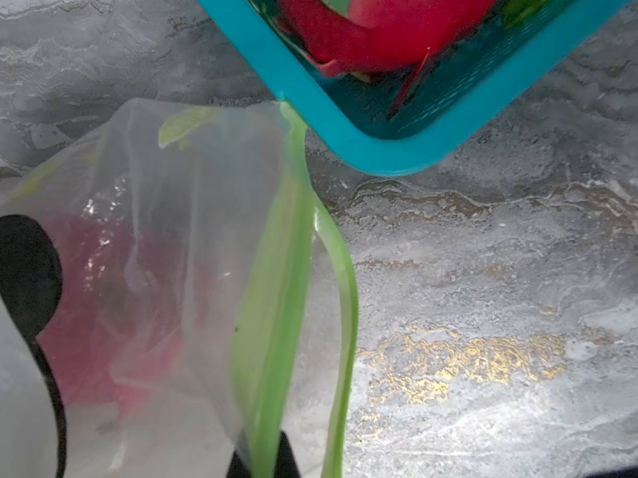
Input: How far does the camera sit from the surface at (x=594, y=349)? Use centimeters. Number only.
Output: 25
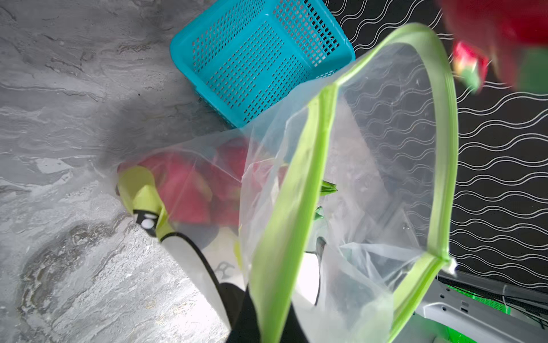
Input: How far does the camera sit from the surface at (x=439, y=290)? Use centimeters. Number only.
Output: 36
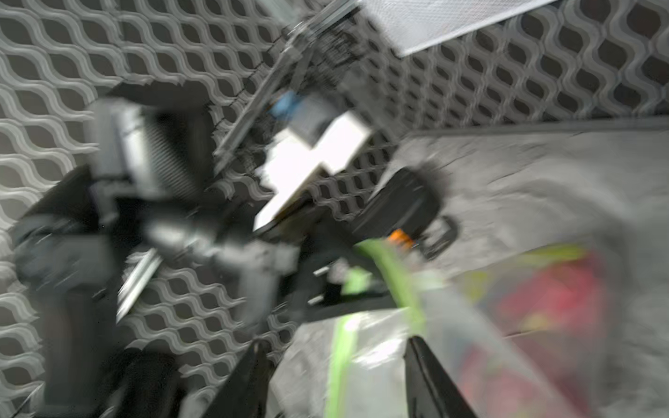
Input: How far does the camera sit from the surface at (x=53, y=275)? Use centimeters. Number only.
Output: 22
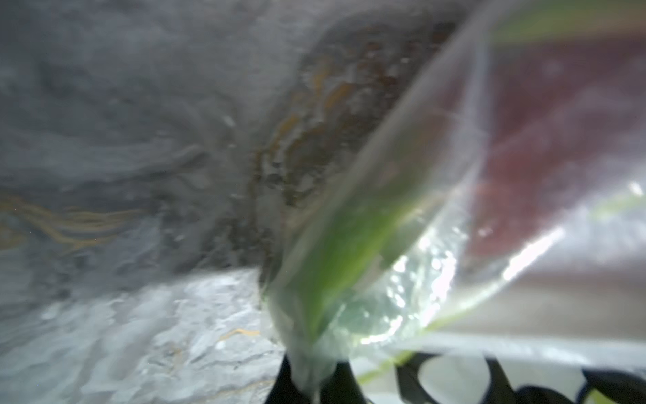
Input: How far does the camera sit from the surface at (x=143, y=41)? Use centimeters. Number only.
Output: 6
